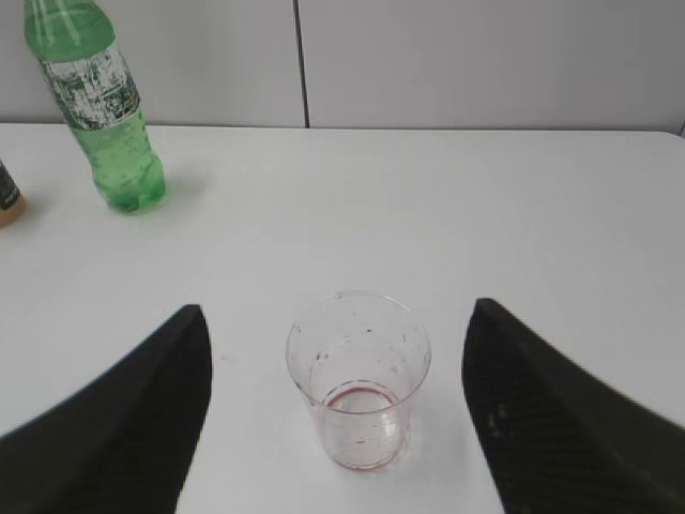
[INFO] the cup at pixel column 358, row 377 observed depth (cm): 35
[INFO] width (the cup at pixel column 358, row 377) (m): 0.07
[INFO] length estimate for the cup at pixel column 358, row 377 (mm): 102
